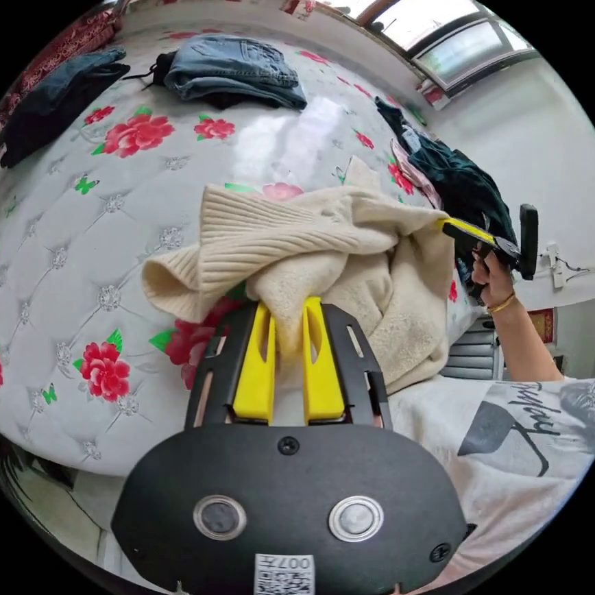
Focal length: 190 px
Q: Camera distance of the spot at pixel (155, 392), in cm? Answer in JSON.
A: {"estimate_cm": 19.2}
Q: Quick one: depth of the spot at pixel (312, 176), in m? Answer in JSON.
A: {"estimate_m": 0.361}
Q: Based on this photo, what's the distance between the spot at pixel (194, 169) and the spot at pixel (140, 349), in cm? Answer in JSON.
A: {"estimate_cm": 29.0}
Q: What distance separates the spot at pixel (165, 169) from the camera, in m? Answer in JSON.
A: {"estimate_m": 0.232}
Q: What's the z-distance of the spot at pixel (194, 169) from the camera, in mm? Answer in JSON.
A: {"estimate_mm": 255}
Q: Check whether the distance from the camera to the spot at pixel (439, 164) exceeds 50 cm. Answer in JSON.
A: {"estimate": true}
